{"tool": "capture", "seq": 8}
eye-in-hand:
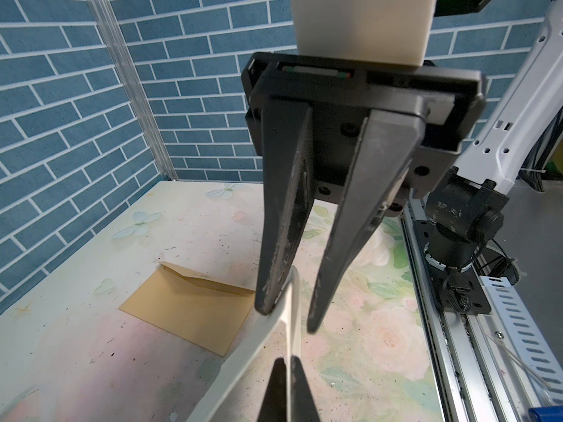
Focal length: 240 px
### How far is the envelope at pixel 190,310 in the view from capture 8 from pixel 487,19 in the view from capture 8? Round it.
29 inches

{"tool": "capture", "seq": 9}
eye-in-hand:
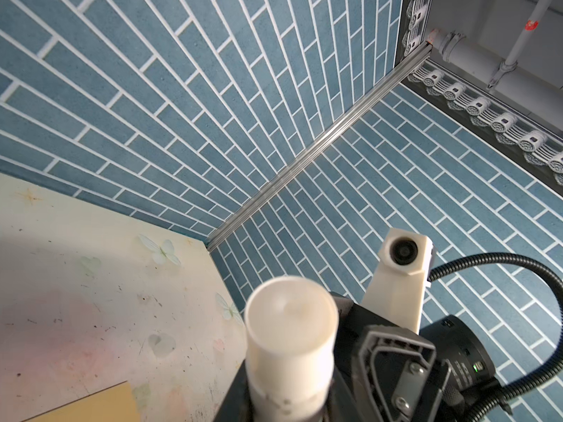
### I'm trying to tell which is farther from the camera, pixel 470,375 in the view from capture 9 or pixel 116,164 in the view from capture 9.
pixel 116,164 in the view from capture 9

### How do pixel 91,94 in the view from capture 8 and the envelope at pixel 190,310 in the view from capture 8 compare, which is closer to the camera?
the envelope at pixel 190,310 in the view from capture 8

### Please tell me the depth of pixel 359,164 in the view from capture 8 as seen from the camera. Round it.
3 inches

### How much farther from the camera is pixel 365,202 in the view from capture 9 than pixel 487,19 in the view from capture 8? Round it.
10 inches

